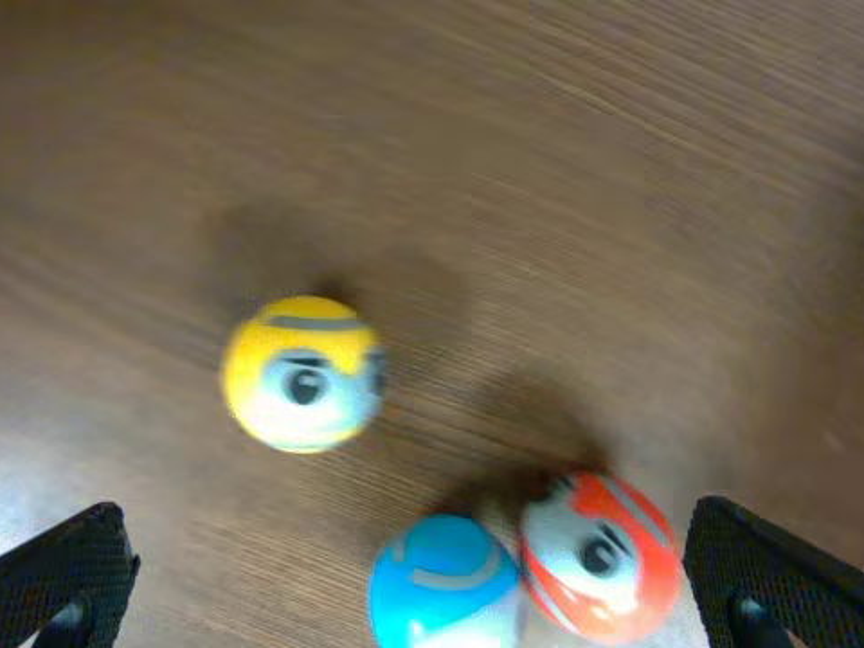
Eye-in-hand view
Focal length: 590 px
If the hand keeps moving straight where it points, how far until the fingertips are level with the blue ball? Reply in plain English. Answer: Only counting the approach direction, the blue ball is forward of the fingertip plane by 73 mm.
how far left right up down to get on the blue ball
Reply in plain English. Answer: The alignment correction needed for the blue ball in the end effector's frame is 10 mm to the right and 97 mm down.
